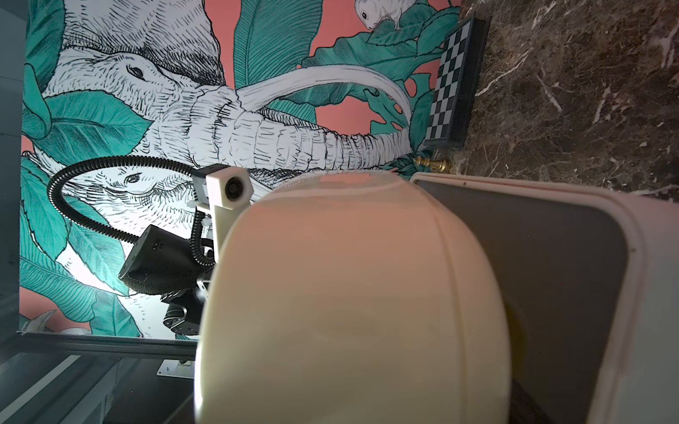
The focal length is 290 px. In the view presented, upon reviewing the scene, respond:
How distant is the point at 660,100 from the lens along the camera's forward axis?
257 millimetres

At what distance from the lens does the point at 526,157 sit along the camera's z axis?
16.35 inches

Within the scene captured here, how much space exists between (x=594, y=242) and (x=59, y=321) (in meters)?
1.024

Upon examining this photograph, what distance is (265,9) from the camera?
2.221 ft

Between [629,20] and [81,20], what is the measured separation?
0.954 meters

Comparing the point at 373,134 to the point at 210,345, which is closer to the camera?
the point at 210,345

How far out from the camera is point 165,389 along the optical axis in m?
0.806

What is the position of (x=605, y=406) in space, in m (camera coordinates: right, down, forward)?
(0.072, 0.049, 0.075)

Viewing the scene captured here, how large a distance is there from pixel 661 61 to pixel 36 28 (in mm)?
1043

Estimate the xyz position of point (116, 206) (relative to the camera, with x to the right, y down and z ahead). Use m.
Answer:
(-0.521, -0.013, 0.700)

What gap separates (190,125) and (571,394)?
30.66 inches

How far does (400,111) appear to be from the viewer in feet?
2.465

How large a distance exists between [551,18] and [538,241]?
473 mm

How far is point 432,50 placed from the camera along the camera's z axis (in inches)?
29.07

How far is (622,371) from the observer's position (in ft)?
0.239

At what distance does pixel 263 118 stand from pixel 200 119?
0.472ft

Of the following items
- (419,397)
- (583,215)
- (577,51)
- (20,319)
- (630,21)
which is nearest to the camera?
(419,397)

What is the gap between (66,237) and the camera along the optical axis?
70.3 cm

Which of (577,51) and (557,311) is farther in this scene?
(577,51)

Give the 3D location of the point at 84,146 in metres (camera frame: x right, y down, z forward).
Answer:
(-0.571, -0.139, 0.672)

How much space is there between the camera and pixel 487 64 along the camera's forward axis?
54.0 cm

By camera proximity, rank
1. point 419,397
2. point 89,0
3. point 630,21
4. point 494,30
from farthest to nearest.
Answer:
point 89,0 > point 494,30 > point 630,21 > point 419,397

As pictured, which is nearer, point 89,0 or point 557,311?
point 557,311
